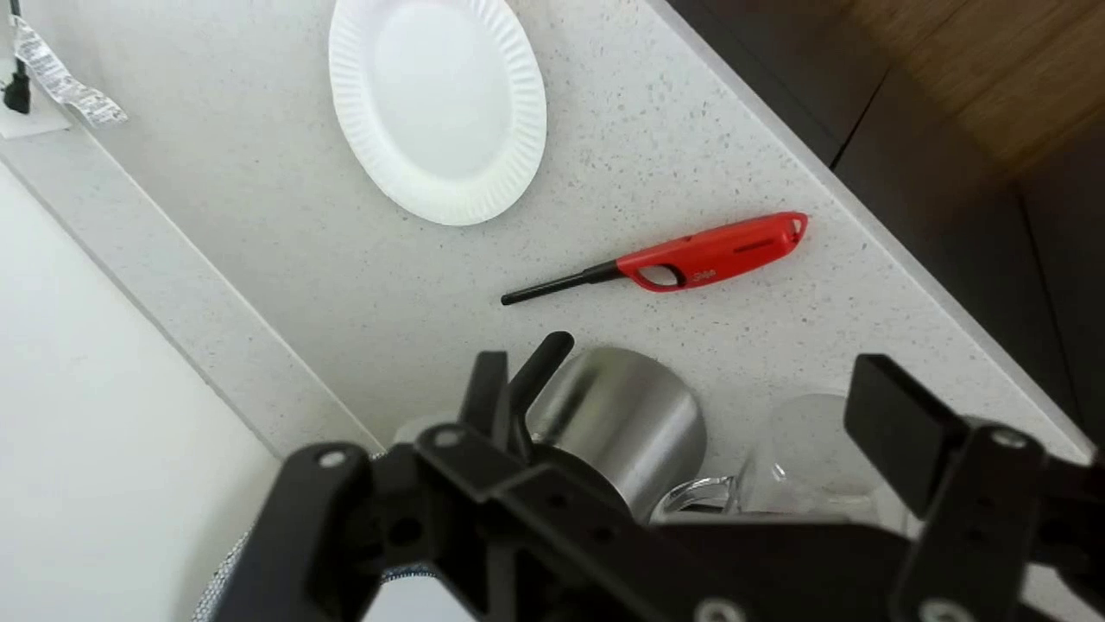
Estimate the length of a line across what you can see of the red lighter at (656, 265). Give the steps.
True size ≈ 3.9 cm
Edge pixels: (651, 247), (664, 292)
Apparent size = √((664 − 651)² + (292 − 247)²) = 47 px
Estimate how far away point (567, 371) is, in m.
0.559
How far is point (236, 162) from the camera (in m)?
0.742
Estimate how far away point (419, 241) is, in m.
0.647
